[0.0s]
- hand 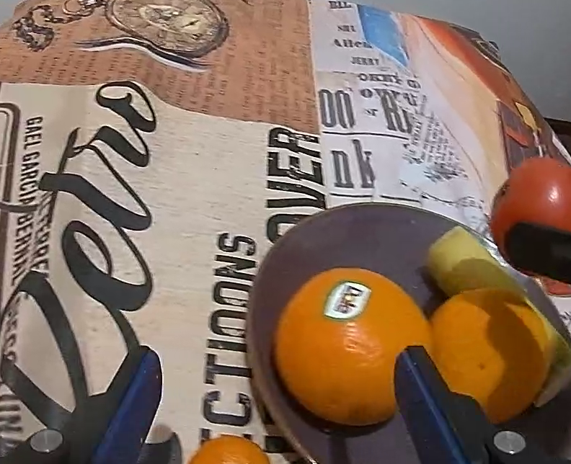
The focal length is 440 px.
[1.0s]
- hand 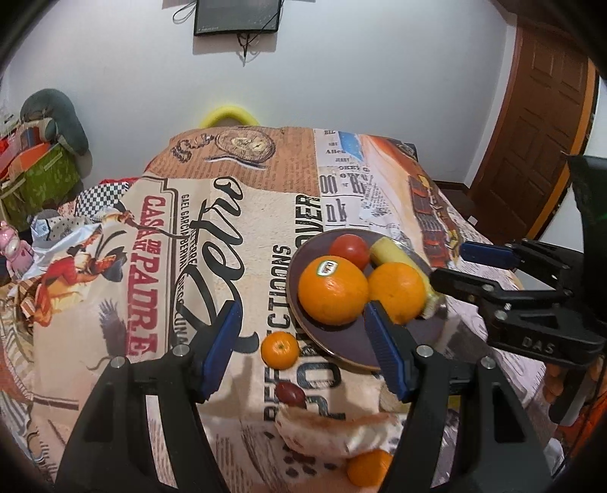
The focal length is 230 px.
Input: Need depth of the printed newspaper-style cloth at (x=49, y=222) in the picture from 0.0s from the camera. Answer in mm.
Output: 220 millimetres
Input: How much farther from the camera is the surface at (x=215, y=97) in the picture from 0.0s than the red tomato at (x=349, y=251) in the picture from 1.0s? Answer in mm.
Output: 103 millimetres
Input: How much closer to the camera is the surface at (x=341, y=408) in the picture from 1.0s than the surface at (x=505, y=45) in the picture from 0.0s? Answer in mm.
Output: 1282 millimetres
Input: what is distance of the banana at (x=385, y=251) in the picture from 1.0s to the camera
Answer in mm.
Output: 272 millimetres
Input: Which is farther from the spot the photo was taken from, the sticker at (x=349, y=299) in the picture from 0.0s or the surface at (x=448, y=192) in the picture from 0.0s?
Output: the surface at (x=448, y=192) in the picture from 0.0s
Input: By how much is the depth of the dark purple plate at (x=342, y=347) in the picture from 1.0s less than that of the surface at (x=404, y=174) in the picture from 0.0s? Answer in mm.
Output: 138 millimetres
